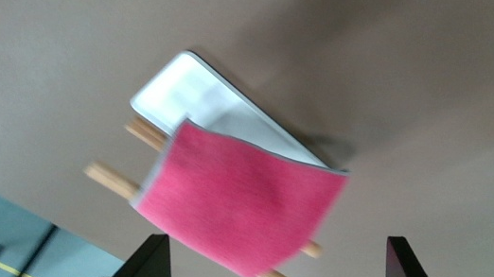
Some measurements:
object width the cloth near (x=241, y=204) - 11.4 centimeters
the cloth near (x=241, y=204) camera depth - 34.7 centimeters
